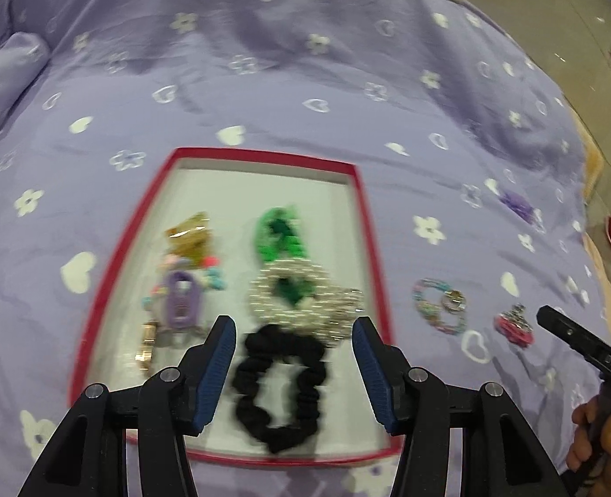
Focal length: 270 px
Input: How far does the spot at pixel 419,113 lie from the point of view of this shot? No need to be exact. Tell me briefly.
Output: The spot at pixel 419,113 sits about 18in away.
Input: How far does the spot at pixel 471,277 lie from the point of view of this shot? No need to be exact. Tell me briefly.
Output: The spot at pixel 471,277 sits about 11in away.
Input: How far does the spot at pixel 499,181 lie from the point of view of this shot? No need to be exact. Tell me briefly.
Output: The spot at pixel 499,181 sits about 18in away.
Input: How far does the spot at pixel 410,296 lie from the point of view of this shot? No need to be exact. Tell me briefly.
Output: The spot at pixel 410,296 sits about 9in away.
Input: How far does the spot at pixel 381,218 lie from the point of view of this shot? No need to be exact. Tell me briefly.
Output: The spot at pixel 381,218 sits about 12in away.
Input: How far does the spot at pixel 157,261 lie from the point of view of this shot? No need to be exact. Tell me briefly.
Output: The spot at pixel 157,261 sits about 8in away.
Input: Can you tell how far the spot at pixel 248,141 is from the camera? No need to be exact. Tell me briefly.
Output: Around 13in.
